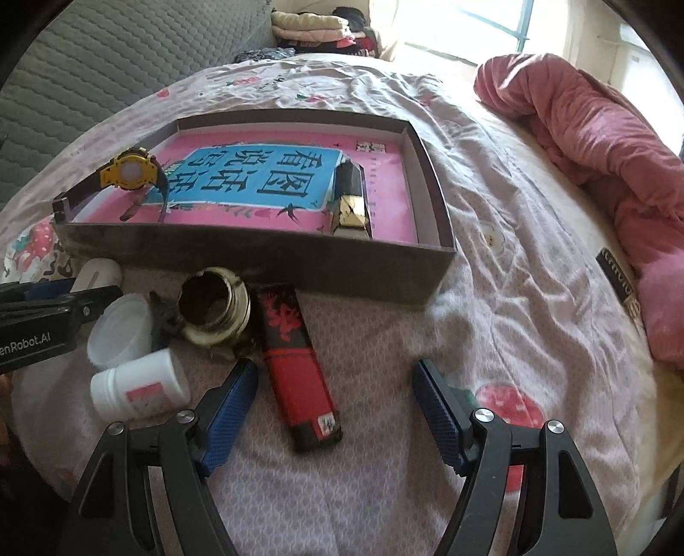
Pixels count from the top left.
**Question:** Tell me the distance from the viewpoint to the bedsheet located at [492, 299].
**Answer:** about 155 millimeters

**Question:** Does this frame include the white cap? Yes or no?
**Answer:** yes

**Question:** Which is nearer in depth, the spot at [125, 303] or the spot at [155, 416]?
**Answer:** the spot at [155, 416]

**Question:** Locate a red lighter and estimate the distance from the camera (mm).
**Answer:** [299, 368], 112 millimeters

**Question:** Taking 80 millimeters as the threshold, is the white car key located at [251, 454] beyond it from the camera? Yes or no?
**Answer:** not in view

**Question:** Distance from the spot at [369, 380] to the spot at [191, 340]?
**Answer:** about 82 millimeters

